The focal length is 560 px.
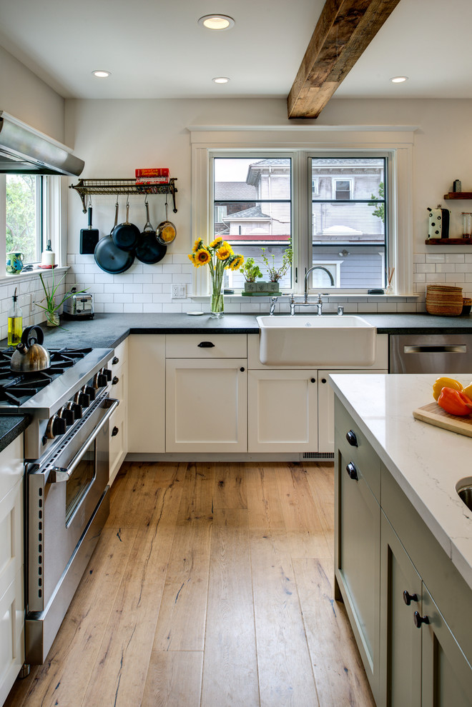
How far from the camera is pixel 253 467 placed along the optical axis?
3684 millimetres

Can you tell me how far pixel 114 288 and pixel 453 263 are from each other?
8.33 ft

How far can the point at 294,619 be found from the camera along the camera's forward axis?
2.07m

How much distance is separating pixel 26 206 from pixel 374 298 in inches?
98.7

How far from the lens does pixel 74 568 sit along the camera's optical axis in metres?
2.08

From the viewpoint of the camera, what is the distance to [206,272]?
417 centimetres

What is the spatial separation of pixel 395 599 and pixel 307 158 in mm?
3483

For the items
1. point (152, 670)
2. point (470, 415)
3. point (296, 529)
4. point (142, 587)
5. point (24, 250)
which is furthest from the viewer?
point (24, 250)

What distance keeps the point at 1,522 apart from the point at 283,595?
1.20 metres

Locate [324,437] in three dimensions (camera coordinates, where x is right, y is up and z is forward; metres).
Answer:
(0.57, -0.54, 3.62)

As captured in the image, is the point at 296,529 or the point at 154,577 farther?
the point at 296,529

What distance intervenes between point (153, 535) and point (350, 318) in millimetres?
2046

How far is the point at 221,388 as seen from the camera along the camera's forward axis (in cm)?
357

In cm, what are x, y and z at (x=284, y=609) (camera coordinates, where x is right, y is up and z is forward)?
(19, -97, 213)

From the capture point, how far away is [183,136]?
13.4ft

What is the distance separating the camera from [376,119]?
4.09m

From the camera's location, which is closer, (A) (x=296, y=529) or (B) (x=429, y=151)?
(A) (x=296, y=529)

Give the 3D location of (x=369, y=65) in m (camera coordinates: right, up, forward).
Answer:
(0.80, 1.74, 3.39)

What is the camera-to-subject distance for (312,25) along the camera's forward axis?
2.83 m

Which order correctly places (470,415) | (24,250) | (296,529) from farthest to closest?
(24,250) → (296,529) → (470,415)

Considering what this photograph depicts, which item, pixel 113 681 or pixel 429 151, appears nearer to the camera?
pixel 113 681

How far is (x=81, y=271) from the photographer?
4.16 metres

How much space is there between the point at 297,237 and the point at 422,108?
50.5 inches
